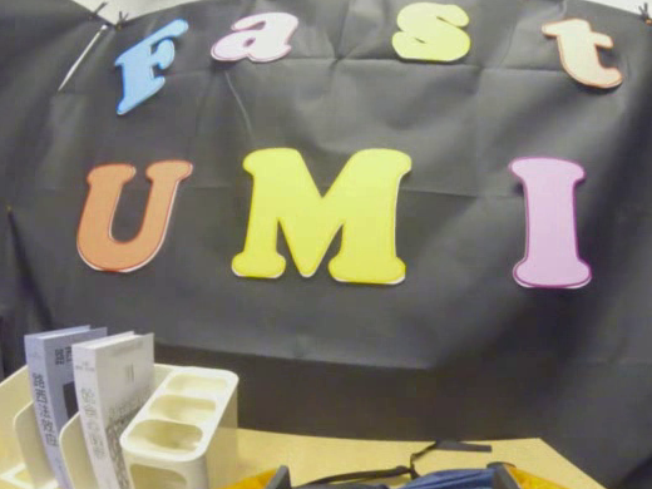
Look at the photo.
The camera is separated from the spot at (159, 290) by 0.84m.
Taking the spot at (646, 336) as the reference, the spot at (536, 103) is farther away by 0.16m.
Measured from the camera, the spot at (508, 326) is 0.71m away.
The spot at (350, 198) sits 0.82m from the camera.
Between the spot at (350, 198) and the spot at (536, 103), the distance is 0.49m.
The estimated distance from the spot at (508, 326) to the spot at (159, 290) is 0.72m.
